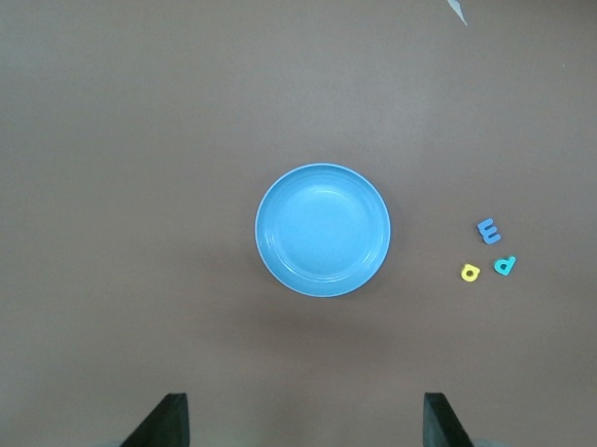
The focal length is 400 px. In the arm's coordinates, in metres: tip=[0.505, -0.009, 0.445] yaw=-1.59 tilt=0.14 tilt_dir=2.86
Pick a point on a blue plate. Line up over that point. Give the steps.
Blue plate: pixel (323, 225)
Spot straight below the gripper: (336, 225)
Error right in the picture ≈ -0.019 m
Error up in the picture ≈ 0.001 m
Picture right, in the arm's axes = (cos(yaw), sin(yaw)) = (cos(-1.59), sin(-1.59)) = (-0.019, -1.000)
Picture up, in the arm's axes = (-sin(yaw), cos(yaw)) = (1.000, -0.019)
Move = error right × picture right + error up × picture up = -0.019 × (-0.019, -1.000) + 0.001 × (1.000, -0.019) = (0.001, 0.019) m
Target = tip + move = (0.505, -0.009) + (0.001, 0.019) = (0.506, 0.010) m
Distance to move = √(0.001² + 0.019²) = 0.019 m
Lined up to begin with (within 0.02 m)? 0.019 < 0.02, so yes
